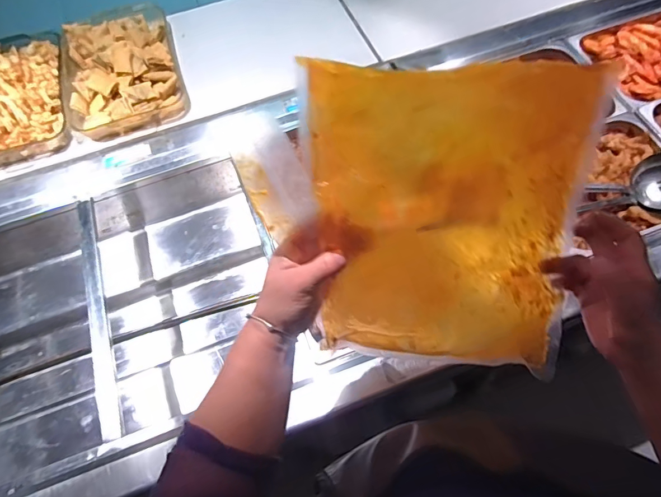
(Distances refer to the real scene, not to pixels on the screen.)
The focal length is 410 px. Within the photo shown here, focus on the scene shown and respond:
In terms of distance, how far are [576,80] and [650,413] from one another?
31.1 cm

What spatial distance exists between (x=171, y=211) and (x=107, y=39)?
1.391ft

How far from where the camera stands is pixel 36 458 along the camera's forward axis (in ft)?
2.482

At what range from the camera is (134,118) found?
2.936 feet

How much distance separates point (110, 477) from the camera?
0.588 m

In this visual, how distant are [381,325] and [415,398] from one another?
73.6cm

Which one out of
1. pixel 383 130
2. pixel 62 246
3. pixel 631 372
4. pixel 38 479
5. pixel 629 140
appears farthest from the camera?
pixel 62 246

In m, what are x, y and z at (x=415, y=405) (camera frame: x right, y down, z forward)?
(0.226, 0.421, 1.081)

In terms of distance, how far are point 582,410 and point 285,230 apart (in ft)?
3.327

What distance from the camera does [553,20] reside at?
1.024 metres

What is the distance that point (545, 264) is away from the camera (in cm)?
42.3

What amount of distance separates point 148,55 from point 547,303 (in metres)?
0.963

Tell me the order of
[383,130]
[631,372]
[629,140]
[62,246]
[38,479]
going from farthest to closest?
[62,246], [629,140], [38,479], [631,372], [383,130]

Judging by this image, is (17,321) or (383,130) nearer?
(383,130)

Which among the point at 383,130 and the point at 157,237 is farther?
the point at 157,237

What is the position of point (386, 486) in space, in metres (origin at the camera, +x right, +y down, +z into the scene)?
(0.035, 0.147, 0.248)

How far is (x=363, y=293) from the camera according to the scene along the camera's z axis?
1.448ft

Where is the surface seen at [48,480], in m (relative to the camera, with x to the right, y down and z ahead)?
(-0.403, 0.332, 0.581)

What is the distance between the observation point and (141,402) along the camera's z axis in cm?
83.7

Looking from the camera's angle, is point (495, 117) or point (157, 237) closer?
point (495, 117)

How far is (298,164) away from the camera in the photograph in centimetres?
39.0

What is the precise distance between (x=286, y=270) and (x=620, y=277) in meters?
0.311

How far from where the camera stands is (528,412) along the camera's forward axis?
3.586 ft
